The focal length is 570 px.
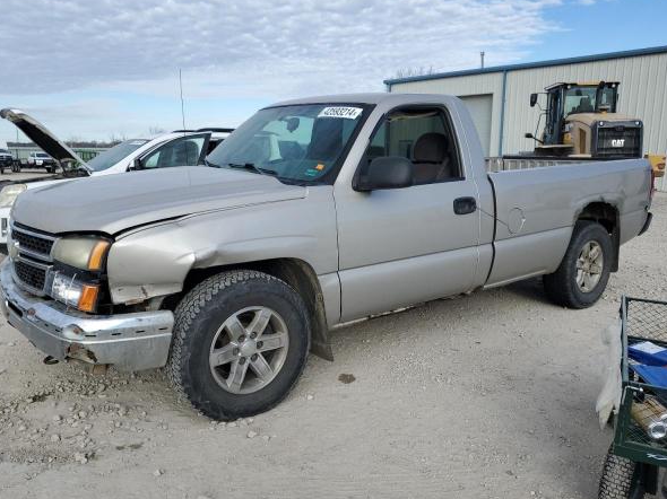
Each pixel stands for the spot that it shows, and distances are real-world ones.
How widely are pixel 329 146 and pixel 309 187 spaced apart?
1.56 feet

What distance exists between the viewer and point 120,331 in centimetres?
286

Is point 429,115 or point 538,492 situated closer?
point 538,492

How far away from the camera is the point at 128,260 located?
9.44 ft

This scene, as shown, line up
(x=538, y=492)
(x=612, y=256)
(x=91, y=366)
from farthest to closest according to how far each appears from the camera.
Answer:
1. (x=612, y=256)
2. (x=91, y=366)
3. (x=538, y=492)

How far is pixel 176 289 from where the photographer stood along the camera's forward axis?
120 inches

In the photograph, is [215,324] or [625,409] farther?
[215,324]

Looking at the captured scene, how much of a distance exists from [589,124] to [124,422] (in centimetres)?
1345

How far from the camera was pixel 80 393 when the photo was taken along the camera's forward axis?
3.69 m

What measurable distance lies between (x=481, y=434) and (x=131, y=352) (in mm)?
1988

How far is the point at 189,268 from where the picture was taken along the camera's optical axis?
2988mm

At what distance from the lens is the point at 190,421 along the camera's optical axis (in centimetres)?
339

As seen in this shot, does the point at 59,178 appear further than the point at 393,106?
Yes

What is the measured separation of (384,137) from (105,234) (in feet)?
7.31

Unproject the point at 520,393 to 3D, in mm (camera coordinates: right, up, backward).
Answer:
(1246, -960, -3785)

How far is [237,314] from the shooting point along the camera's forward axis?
10.5 feet

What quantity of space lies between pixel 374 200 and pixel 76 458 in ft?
7.48

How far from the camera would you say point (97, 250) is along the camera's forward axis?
287 cm

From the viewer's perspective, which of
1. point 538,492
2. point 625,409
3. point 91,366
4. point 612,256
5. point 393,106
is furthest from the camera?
point 612,256

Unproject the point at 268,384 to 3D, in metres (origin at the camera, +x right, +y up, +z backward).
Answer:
(-0.39, -0.81, -3.42)

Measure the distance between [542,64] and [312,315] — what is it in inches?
819

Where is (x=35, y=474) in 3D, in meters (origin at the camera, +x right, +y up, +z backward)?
(-1.48, -1.12, -2.84)

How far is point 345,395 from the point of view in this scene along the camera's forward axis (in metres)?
3.74
